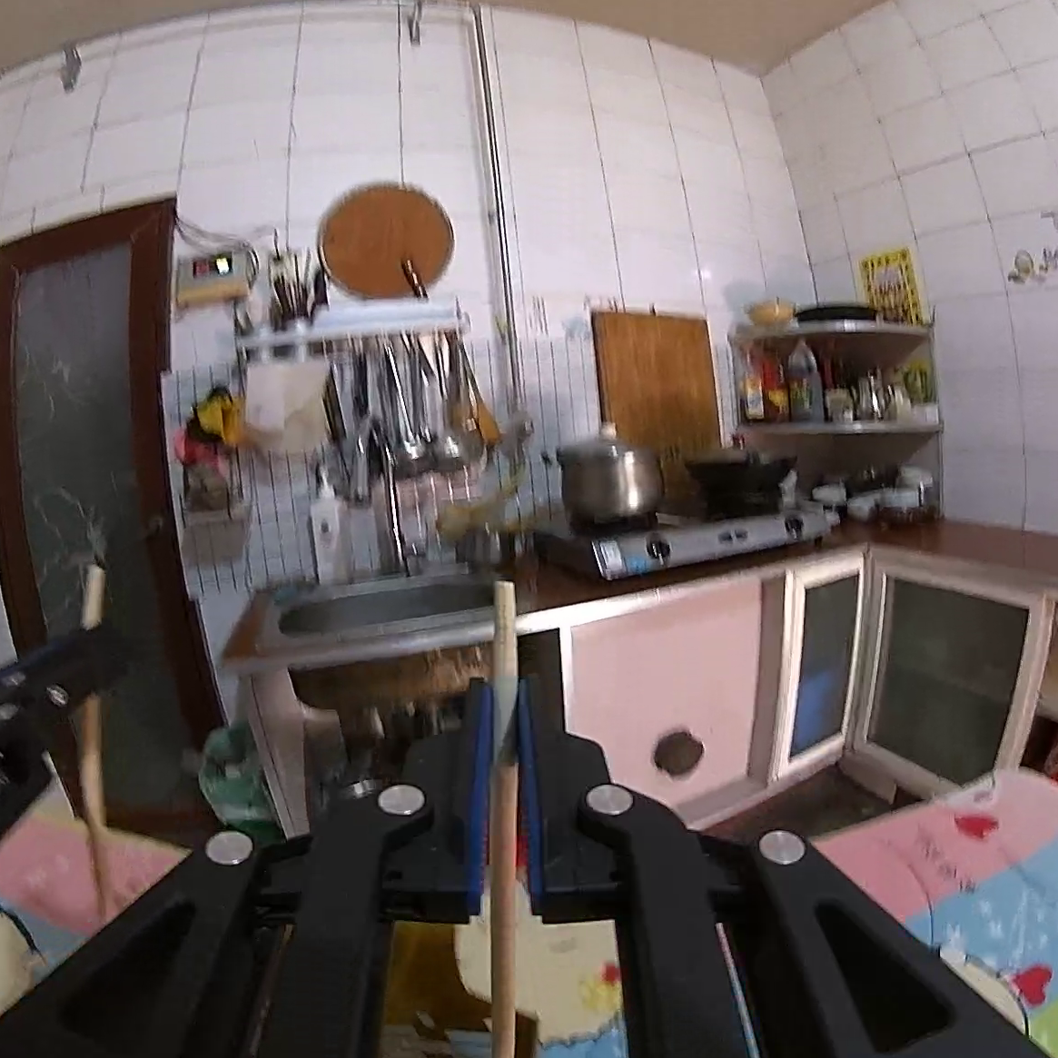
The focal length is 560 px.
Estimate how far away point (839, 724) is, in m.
1.342
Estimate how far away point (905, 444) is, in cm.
154.9
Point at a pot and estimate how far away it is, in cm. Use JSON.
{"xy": [608, 481], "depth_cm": 120.3}
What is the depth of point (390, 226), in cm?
132.9
